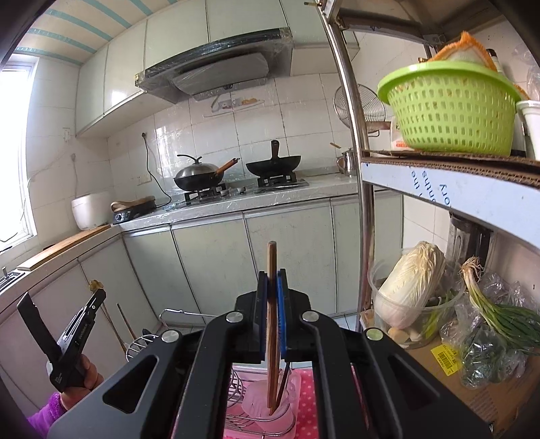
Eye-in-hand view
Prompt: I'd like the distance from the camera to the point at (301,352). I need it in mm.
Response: 66mm

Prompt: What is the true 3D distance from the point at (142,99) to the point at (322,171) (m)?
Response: 1.357m

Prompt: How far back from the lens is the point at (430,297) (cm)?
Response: 32.9cm

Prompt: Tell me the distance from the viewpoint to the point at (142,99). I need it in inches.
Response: 39.7in

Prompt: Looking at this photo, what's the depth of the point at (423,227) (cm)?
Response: 72.3cm

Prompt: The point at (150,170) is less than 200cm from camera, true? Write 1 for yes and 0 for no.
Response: 1

